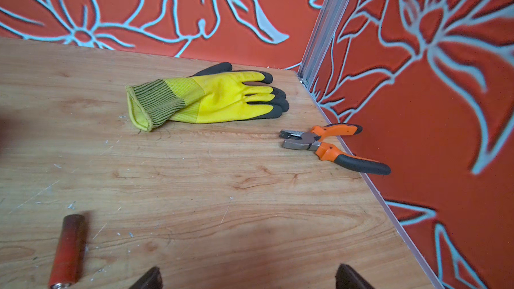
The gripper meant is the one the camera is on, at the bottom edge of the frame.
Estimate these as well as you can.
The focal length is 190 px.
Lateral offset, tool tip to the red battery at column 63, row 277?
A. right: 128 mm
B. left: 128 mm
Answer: B
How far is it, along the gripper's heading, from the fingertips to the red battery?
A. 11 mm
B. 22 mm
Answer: B
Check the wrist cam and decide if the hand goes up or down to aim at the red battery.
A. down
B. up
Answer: A
